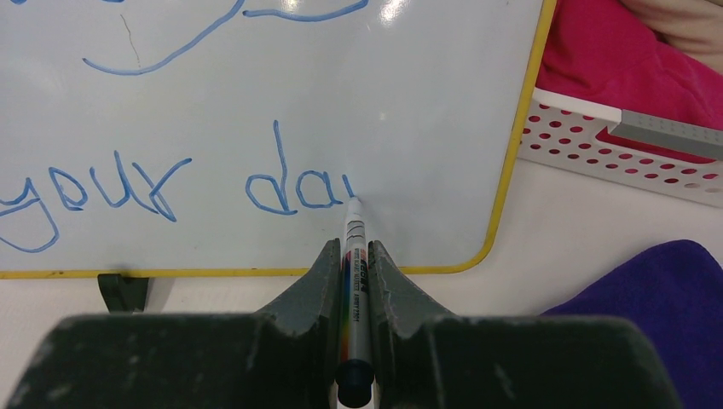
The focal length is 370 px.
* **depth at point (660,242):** 10.8 in
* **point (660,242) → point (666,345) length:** 3.3 in
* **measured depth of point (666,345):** 9.0 in
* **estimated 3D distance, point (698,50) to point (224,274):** 14.3 in
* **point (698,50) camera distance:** 10.3 in
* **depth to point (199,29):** 6.4 in
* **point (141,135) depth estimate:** 7.4 in
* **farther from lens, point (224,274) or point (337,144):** Point (224,274)
